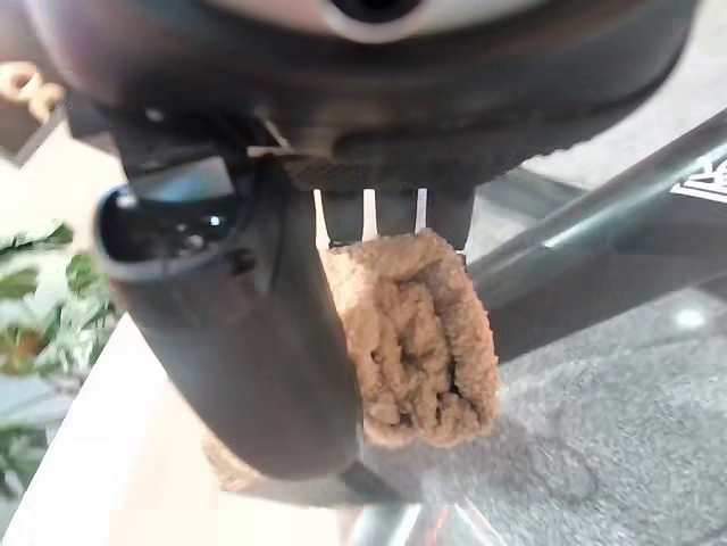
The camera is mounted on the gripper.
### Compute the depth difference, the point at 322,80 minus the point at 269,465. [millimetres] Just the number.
-36

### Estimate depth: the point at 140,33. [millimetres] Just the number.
39

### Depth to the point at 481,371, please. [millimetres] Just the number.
91

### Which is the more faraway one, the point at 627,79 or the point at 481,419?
point at 481,419

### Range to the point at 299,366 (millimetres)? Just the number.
66

